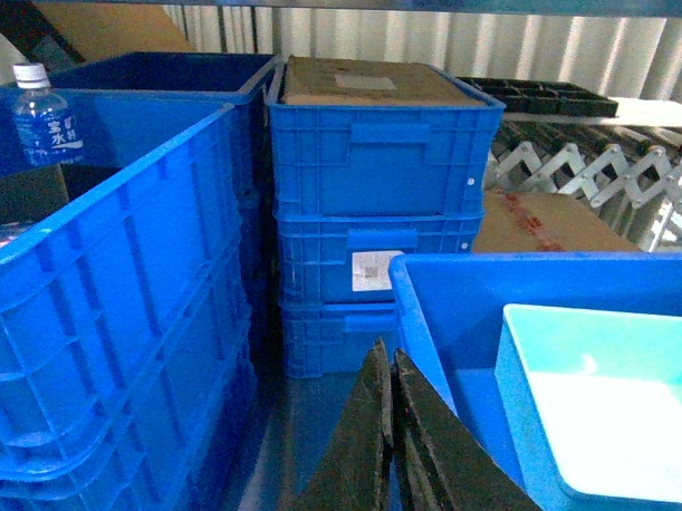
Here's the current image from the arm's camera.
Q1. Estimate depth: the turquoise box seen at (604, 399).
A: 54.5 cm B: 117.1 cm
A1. A: 54.5 cm

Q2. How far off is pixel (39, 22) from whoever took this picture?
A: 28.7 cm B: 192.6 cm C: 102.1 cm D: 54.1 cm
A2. C: 102.1 cm

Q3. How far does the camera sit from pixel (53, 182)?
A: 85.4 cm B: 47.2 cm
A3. B: 47.2 cm

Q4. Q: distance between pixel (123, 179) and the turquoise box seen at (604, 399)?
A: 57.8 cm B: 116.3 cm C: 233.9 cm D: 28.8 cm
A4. A: 57.8 cm

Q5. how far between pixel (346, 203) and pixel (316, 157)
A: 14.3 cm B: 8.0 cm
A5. B: 8.0 cm

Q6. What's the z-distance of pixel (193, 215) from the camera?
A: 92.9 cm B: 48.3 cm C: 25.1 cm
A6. B: 48.3 cm

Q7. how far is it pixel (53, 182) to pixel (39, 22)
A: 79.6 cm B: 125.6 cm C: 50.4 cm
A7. A: 79.6 cm

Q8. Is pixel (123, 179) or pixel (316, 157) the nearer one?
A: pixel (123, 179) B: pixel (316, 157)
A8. A: pixel (123, 179)

